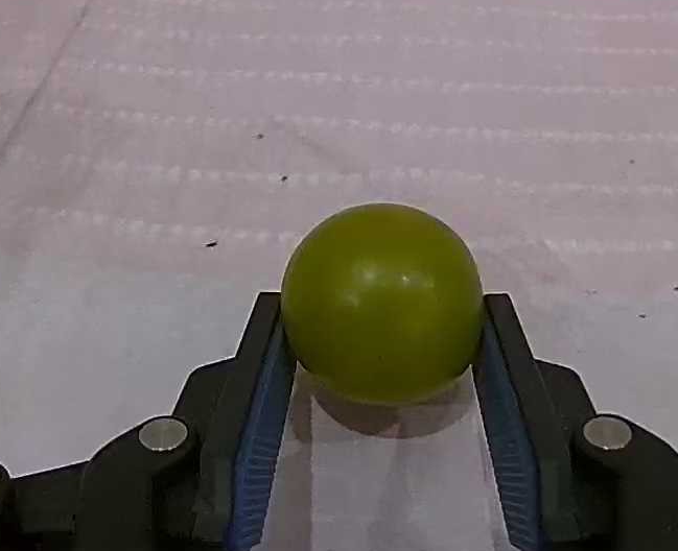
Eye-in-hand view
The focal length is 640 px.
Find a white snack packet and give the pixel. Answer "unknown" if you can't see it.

unknown

